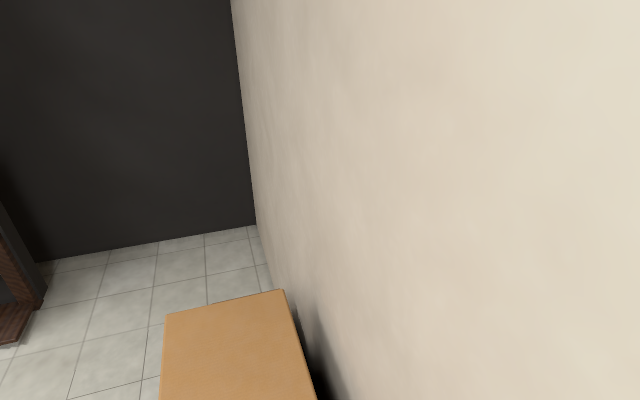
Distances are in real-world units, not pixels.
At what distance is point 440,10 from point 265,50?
1191 millimetres

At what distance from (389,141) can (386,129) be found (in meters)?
0.019

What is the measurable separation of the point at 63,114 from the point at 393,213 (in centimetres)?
285.3

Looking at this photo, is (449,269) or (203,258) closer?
(449,269)

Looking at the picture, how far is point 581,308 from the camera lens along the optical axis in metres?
0.271

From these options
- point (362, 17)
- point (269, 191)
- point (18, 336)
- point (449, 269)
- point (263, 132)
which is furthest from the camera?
point (18, 336)

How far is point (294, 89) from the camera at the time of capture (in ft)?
3.477

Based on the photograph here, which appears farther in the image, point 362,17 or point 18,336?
point 18,336

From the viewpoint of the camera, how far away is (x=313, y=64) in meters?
0.835

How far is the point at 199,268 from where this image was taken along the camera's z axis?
116.55 inches

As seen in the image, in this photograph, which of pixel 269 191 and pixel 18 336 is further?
pixel 18 336

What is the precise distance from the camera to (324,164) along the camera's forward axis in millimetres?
879

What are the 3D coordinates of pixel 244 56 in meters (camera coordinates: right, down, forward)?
(-0.468, -0.889, 2.197)

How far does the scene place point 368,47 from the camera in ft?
1.792

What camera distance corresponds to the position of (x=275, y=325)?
112.3cm

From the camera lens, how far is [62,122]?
2561 mm

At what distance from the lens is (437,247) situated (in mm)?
449

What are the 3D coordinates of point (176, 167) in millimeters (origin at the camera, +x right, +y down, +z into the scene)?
(-1203, -272, 2973)

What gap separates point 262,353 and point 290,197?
599 millimetres

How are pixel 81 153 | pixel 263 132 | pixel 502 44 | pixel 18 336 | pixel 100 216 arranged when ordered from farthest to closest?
pixel 100 216 → pixel 81 153 → pixel 18 336 → pixel 263 132 → pixel 502 44

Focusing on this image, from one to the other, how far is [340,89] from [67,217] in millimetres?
3084

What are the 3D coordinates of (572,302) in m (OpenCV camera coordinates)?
(0.197, 0.080, 0.277)

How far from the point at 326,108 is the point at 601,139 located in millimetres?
606
